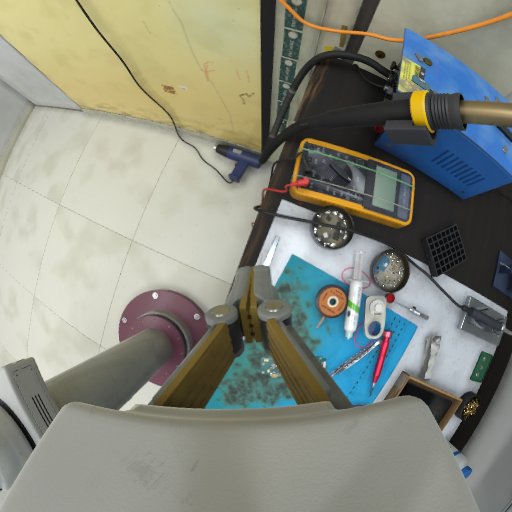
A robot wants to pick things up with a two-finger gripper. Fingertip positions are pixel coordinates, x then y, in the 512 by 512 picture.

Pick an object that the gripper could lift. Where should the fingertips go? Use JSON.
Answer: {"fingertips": [[420, 354], [438, 356]]}

